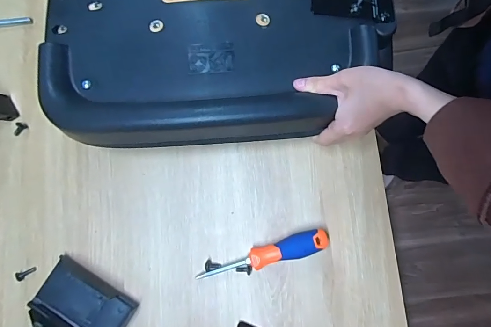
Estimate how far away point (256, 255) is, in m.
0.433
